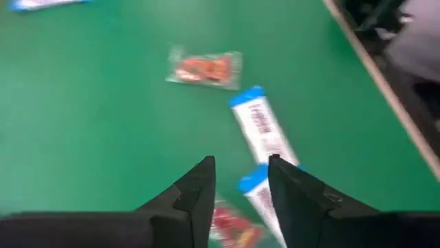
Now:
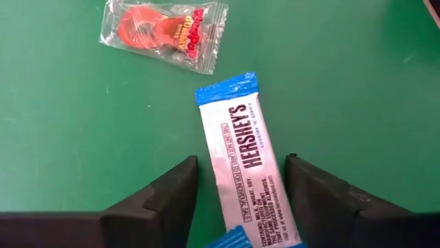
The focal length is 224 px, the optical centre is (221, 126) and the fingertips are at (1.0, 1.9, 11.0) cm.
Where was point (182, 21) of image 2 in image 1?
[216, 63]
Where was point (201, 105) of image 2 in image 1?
[234, 105]
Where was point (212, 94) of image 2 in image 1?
[240, 99]
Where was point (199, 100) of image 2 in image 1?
[234, 105]
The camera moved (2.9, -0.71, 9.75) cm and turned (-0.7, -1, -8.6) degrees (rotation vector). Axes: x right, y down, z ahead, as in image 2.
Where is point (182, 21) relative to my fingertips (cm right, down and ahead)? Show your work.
Match in image 1: (216, 63)
Lens distortion: small
Without the rotation = (216, 63) rotated by (0.7, 1, 8.6) degrees = (230, 60)
Disparity in x = 230 − 182 = 48 px
Pixels from centre = 230 − 221 = 9 px
Depth = (focal length × move right − pixels from centre × move ahead) ÷ disparity = (224 × 2.9 − 9 × 9.75) ÷ 48 = (649.6 − 87.75) ÷ 48 = 561.85 ÷ 48 = 11.7 cm
Right of the camera = (x − centre x) × depth ÷ focal length = (182 − 221) × 11.7 ÷ 224 = -2.0 cm
Down from the camera = (y − centre y) × depth ÷ focal length = (21 − 126) × 11.7 ÷ 224 = -5.5 cm
Offset = (right, down, depth) − fingertips = (-2.0, -5.5, 11.7) − (1.0, 1.9, 11.0) = (-3.0, -7.4, 0.7) cm
Between the fingers? no
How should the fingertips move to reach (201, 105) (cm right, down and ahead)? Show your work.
Match in image 1: (234, 105)
Lens distortion: small
Without the rotation = (234, 105) rotated by (0.7, 1, 8.6) degrees = (241, 105)
Disparity in x = 241 − 201 = 40 px
Pixels from centre = 241 − 221 = 20 px
Depth = (focal length × move right − pixels from centre × move ahead) ÷ disparity = (224 × 2.9 − 20 × 9.75) ÷ 40 = (649.6 − 195) ÷ 40 = 454.6 ÷ 40 = 11.4 cm
Right of the camera = (x − centre x) × depth ÷ focal length = (201 − 221) × 11.4 ÷ 224 = -1.0 cm
Down from the camera = (y − centre y) × depth ÷ focal length = (105 − 126) × 11.4 ÷ 224 = -1.1 cm
Offset = (right, down, depth) − fingertips = (-1.0, -1.1, 11.4) − (1.0, 1.9, 11.0) = (-2.0, -3.0, 0.4) cm
Between the fingers? no
